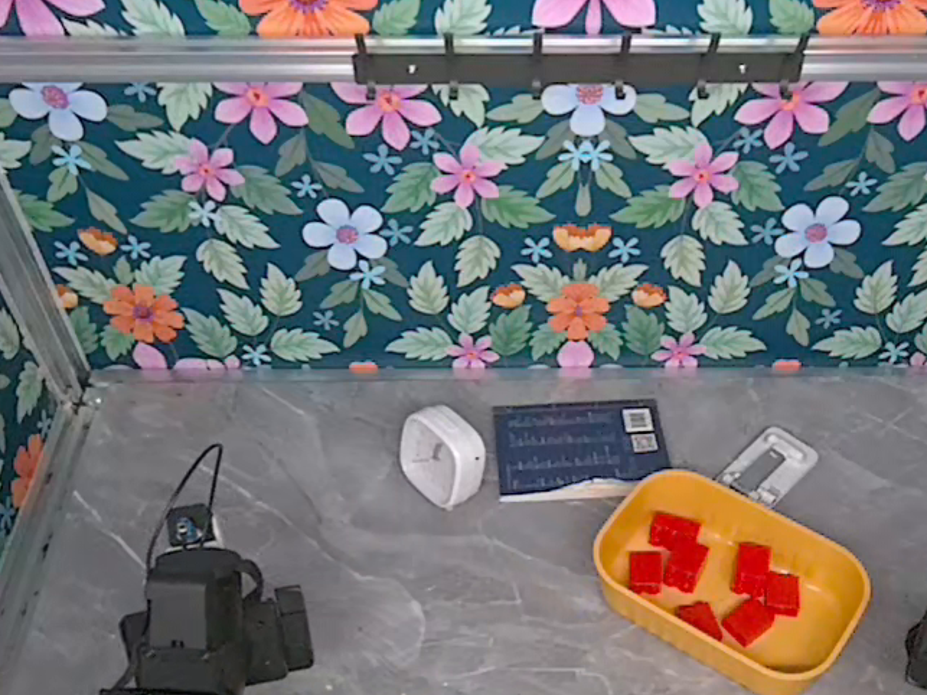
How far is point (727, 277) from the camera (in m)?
1.163
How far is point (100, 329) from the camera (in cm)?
121.4
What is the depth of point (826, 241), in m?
1.125
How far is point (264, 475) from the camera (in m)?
1.142
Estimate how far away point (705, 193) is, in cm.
107.7
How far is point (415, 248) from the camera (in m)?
1.130
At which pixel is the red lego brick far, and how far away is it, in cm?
(678, 538), 105.2 cm
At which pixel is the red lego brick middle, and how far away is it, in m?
(751, 563), 1.035 m
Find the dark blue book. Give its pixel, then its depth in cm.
(542, 452), 113.9 cm
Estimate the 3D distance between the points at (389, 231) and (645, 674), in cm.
52.5
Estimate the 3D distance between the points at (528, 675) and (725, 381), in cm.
44.4
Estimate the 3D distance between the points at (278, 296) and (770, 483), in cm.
57.4
